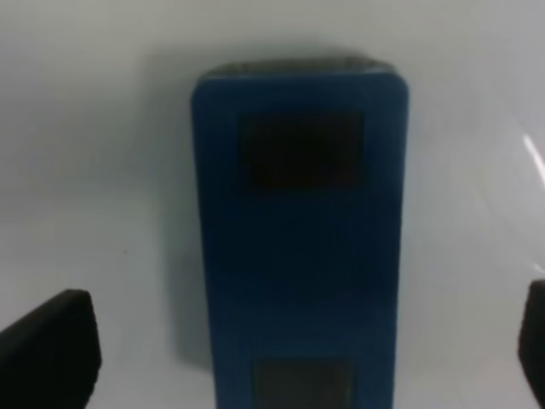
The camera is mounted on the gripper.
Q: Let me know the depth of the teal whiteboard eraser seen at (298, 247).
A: It's about 12.3 cm away.
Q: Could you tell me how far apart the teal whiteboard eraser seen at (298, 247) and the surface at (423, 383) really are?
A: 7.1 cm
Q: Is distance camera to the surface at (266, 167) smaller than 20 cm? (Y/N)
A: Y
